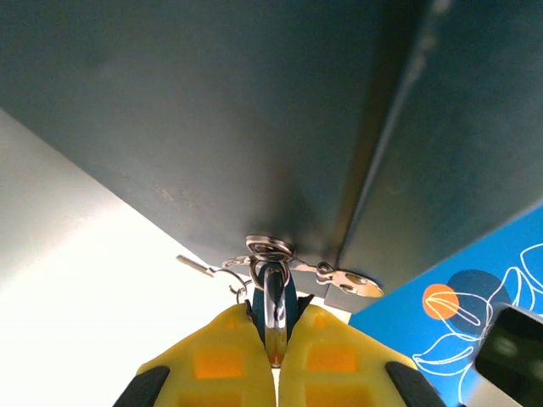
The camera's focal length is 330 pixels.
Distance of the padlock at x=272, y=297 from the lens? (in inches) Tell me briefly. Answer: Maybe 3.1 inches.
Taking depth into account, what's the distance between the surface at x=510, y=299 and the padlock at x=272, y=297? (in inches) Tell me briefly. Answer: About 25.3 inches, straight-line.
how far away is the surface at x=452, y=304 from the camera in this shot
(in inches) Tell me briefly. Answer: Approximately 22.7 inches.
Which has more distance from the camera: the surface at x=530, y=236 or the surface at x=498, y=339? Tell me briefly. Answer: the surface at x=530, y=236
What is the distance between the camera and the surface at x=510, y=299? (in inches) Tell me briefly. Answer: 22.0 inches, roughly.
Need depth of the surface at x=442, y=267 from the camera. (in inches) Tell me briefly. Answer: The surface at x=442, y=267 sits about 23.2 inches away.
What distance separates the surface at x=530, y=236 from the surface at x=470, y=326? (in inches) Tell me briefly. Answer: It's about 7.3 inches.
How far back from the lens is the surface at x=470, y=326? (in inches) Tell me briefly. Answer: The camera is 22.3 inches from the surface at x=470, y=326.
